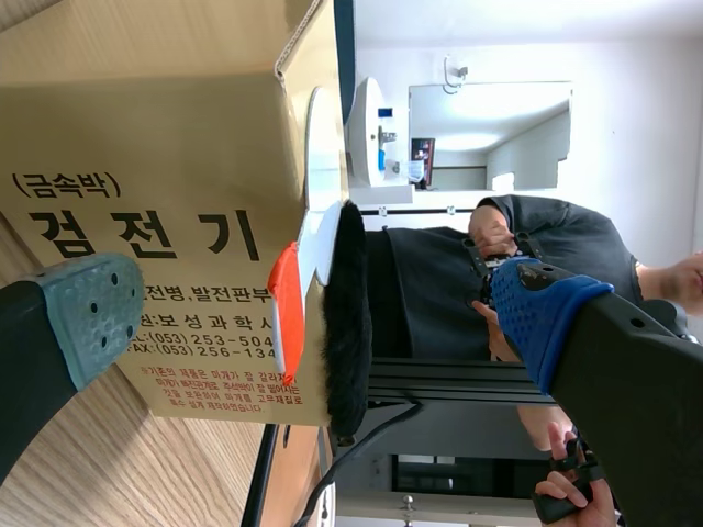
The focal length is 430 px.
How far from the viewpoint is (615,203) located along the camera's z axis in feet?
7.900

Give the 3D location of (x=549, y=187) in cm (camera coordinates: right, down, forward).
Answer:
(113.5, -43.7, 253.5)

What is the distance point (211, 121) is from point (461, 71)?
8.708 feet

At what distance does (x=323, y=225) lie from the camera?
0.459 ft

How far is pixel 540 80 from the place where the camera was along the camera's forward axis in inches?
94.38

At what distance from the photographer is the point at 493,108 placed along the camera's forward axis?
8.442ft

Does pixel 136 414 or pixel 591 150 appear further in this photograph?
pixel 591 150

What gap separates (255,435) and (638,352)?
39.7cm

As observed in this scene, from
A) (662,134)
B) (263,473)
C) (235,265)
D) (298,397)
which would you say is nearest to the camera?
(235,265)

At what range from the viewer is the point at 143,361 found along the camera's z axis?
190mm

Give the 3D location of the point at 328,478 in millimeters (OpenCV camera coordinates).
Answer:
(-46, 341, 669)

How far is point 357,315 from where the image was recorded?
170mm

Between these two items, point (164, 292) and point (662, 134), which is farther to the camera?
point (662, 134)

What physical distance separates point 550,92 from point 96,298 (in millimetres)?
2780

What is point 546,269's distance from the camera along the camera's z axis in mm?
98

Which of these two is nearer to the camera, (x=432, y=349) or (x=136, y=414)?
(x=136, y=414)

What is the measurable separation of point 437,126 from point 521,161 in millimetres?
589

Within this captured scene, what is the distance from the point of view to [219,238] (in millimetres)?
134

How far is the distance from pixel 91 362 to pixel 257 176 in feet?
0.197

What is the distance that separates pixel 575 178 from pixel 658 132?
49.1 cm

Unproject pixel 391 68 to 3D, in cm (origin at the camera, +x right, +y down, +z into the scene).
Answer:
(19.5, -112.8, 250.9)

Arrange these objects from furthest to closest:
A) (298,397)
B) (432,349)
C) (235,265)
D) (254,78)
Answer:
(432,349)
(298,397)
(235,265)
(254,78)

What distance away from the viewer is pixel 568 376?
0.088 meters
